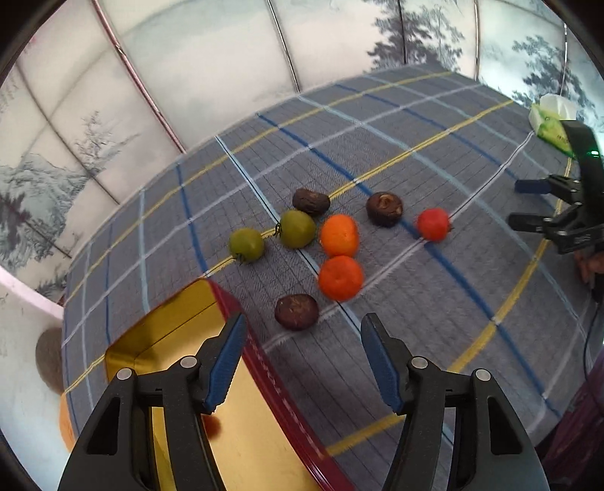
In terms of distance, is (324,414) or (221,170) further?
(221,170)

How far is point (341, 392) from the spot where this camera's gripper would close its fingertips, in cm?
8.7

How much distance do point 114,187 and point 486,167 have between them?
123.4cm

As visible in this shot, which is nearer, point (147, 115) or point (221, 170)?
point (221, 170)

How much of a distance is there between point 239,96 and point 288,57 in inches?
9.08

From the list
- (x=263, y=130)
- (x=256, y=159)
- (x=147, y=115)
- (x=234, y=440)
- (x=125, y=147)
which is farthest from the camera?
(x=125, y=147)

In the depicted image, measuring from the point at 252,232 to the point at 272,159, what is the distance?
0.161m

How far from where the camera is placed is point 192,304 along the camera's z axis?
206 mm

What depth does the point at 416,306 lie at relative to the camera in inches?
7.11

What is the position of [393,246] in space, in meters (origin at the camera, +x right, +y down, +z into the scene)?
(0.088, -0.009, 0.214)

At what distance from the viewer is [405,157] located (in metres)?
0.272

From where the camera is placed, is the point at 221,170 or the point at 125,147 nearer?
the point at 221,170

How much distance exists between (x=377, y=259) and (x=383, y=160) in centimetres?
14.9

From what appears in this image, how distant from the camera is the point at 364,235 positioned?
0.748 feet

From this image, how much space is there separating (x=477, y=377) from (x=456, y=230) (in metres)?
0.189

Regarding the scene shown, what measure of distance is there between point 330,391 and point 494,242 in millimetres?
221

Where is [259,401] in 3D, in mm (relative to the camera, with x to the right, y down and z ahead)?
(-37, 127, 171)

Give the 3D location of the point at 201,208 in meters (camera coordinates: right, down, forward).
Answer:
(-0.149, -0.069, 0.315)

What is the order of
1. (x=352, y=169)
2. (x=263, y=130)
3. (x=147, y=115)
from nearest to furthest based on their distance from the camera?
(x=352, y=169) → (x=263, y=130) → (x=147, y=115)

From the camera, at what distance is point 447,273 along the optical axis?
18.7 centimetres

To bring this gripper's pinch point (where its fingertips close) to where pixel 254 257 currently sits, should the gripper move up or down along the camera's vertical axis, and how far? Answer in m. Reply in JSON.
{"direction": "up", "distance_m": 0.033}

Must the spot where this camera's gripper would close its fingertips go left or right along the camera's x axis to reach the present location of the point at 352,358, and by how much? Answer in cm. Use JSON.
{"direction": "right", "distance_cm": 4.0}

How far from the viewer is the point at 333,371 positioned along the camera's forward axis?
6.77 inches

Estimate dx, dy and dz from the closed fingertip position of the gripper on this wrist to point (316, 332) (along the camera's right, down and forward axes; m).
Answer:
(0.012, 0.032, 0.061)

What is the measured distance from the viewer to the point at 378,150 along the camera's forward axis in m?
0.289

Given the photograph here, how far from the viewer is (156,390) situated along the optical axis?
61 millimetres

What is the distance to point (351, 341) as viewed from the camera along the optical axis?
0.594 ft
